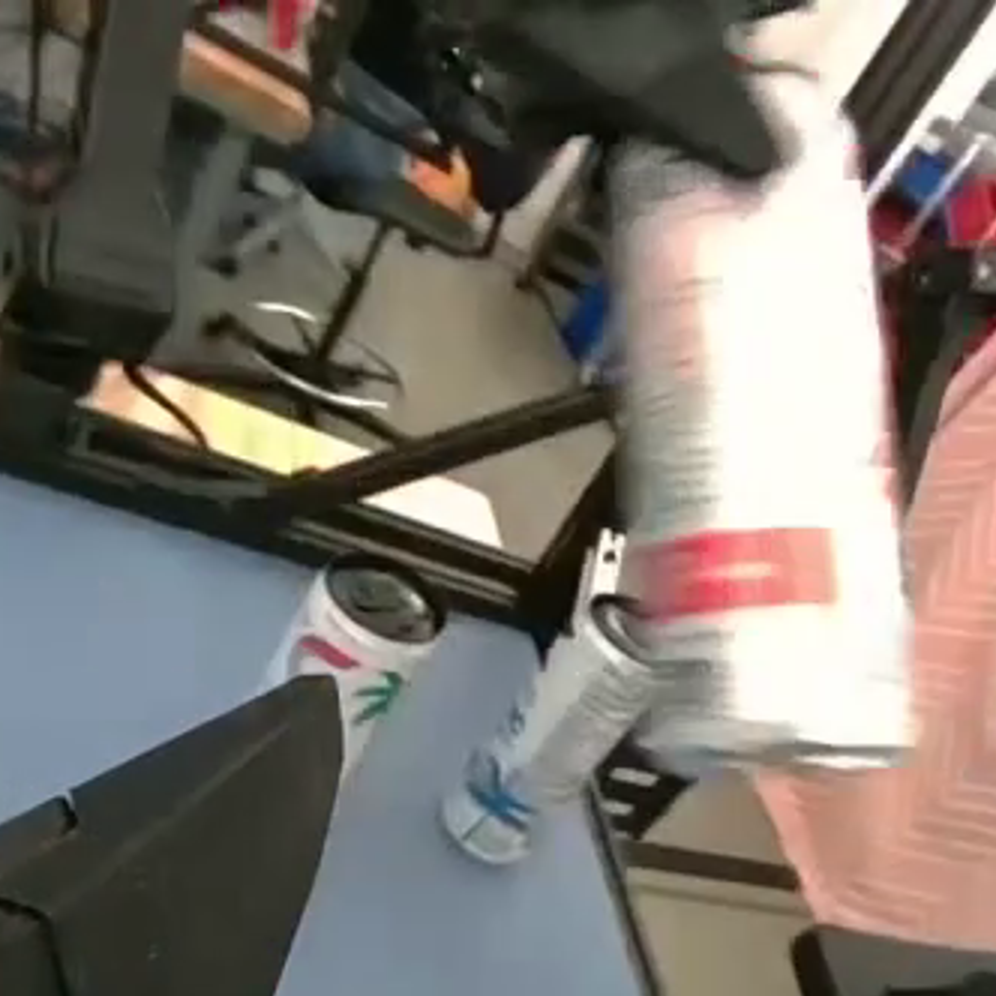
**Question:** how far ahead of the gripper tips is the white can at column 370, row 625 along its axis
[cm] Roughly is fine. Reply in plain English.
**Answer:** The along-axis distance from the fingertips to the white can at column 370, row 625 works out to 26 cm.

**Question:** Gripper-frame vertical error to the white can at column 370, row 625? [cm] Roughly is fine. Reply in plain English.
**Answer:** For the arm to point straight at the white can at column 370, row 625, its up/down shift in the end effector's frame is 11 cm down.

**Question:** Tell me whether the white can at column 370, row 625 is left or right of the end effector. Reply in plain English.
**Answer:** To grasp the white can at column 370, row 625, the jaws have to slide left.

